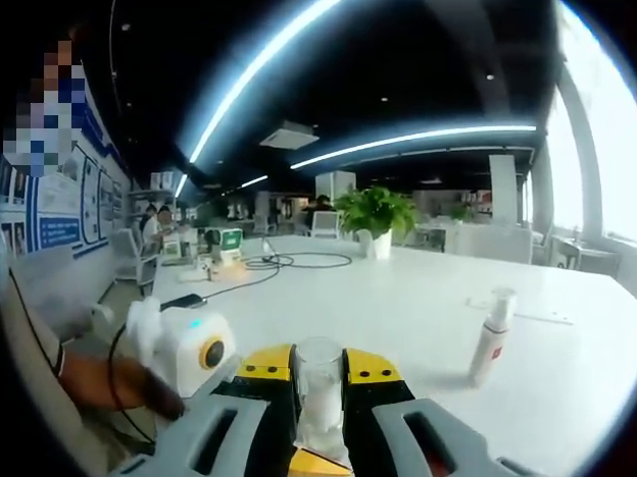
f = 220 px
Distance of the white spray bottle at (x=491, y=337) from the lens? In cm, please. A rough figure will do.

Approx. 16 cm

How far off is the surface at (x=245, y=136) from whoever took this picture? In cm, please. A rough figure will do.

Approx. 362 cm

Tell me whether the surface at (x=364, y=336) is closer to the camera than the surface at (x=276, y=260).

Yes

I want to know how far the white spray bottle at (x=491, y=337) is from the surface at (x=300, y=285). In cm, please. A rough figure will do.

Approx. 50 cm

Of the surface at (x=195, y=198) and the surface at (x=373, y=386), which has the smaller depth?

The surface at (x=373, y=386)

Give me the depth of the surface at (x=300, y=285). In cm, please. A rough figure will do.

Approx. 60 cm

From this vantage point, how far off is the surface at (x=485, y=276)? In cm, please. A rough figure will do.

Approx. 56 cm

